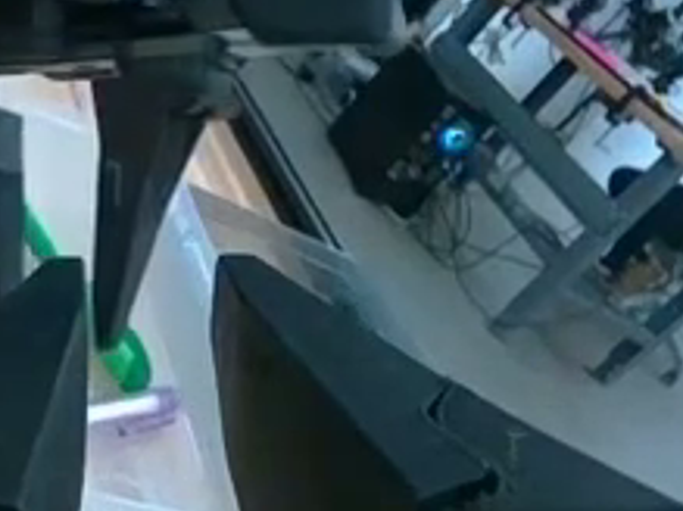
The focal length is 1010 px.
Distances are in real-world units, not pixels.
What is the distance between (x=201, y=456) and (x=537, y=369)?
3050 millimetres

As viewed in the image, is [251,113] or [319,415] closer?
[319,415]

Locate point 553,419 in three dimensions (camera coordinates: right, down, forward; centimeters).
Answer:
(55.4, 44.1, 311.7)

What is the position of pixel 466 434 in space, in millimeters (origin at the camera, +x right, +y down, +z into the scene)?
(8, 12, 75)

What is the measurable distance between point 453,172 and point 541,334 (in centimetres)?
58.9

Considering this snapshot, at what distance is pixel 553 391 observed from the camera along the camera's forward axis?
3.295 meters

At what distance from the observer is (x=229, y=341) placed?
106mm

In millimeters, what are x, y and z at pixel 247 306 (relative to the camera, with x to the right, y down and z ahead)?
(-9, 5, 97)

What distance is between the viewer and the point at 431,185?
11.838ft

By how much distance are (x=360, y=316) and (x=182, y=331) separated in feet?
0.460

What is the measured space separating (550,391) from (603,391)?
1.186 ft

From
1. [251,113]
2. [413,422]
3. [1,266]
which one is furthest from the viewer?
[251,113]

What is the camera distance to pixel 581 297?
370.4cm

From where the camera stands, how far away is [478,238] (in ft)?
12.214

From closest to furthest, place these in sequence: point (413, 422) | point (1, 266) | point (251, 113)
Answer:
1. point (413, 422)
2. point (1, 266)
3. point (251, 113)

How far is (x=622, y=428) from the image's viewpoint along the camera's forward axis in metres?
3.393

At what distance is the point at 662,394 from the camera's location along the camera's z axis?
12.829ft

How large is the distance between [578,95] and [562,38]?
290 millimetres

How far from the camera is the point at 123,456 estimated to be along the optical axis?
33.7cm

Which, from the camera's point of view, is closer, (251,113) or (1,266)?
(1,266)

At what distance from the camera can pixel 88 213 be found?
0.427m

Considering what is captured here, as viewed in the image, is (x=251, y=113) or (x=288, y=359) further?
(x=251, y=113)
